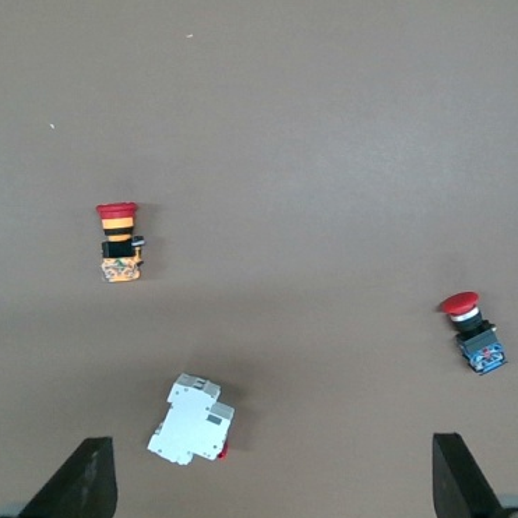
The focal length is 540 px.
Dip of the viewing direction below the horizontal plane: 84°
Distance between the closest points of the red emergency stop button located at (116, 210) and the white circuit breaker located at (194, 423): 6.5 inches
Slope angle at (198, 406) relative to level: 2°
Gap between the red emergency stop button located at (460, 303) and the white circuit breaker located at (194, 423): 9.1 inches
